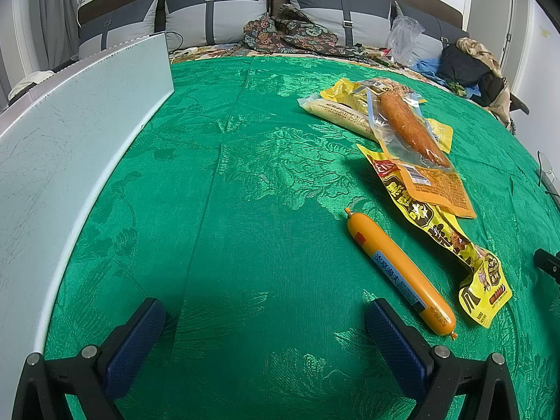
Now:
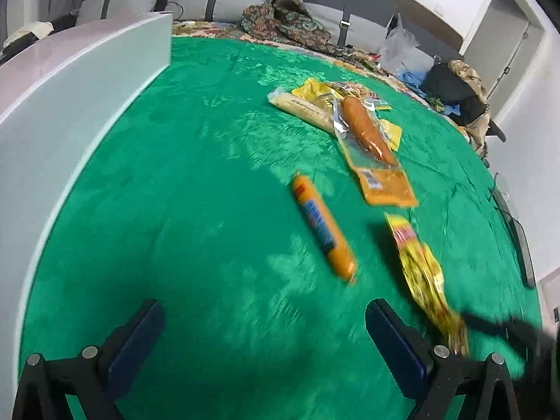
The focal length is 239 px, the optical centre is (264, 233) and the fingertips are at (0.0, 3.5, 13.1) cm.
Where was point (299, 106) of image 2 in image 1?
[335, 110]
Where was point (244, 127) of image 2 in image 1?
[273, 150]
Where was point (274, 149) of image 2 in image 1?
[317, 173]
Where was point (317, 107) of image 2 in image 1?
[353, 110]
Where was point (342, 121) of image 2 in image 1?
[383, 121]
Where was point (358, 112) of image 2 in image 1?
[401, 110]
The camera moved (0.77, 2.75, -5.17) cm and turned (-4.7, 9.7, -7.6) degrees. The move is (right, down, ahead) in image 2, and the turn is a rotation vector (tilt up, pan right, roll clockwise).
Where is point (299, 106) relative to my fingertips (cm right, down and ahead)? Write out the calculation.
Same point in image 1: (335, 110)
Lens distortion: too large to triangulate
Depth ≈ 26.1 cm
Right of the camera ≈ 4.3 cm
Down from the camera ≈ -15.5 cm
Offset = (right, down, depth) - fingertips = (4.3, -15.5, 26.1) - (0.0, 3.5, 13.1) = (4.3, -19.0, 13.0) cm
Between the fingers? no
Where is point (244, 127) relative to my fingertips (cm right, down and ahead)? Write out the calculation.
Same point in image 1: (273, 150)
Lens distortion: small
Without the rotation = (273, 150) rotated by (4.7, -9.7, 7.6) degrees = (245, 126)
Disparity in x = 245 - 244 = 1 px, too small to triangulate
Depth ≈ 23.6 cm
Right of the camera ≈ -2.1 cm
Down from the camera ≈ -11.3 cm
Offset = (right, down, depth) - fingertips = (-2.1, -11.3, 23.6) - (0.0, 3.5, 13.1) = (-2.1, -14.8, 10.5) cm
Between the fingers? no
